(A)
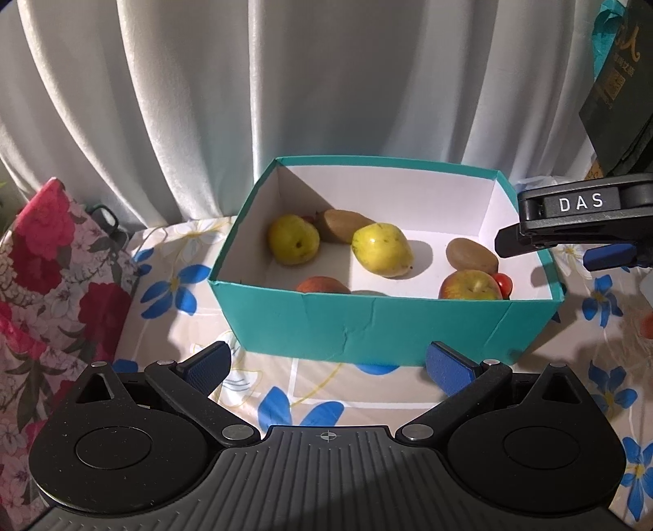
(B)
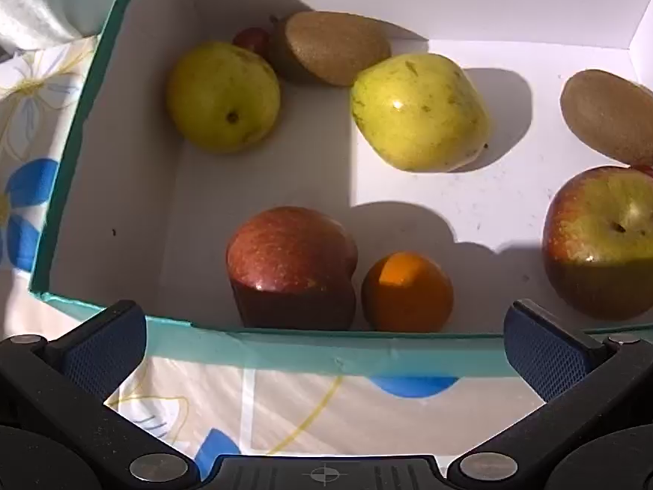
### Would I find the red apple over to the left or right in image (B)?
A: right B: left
A

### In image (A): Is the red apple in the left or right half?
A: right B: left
A

